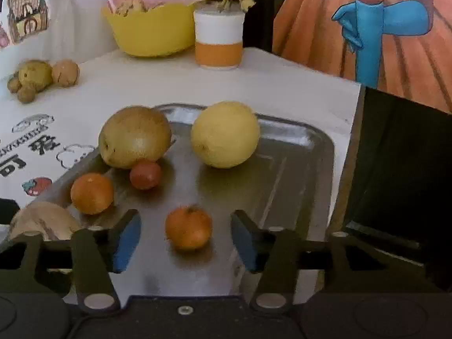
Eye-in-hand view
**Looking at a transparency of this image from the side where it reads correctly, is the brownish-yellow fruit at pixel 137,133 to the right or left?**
left

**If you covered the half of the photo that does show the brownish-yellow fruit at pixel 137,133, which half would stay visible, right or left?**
right

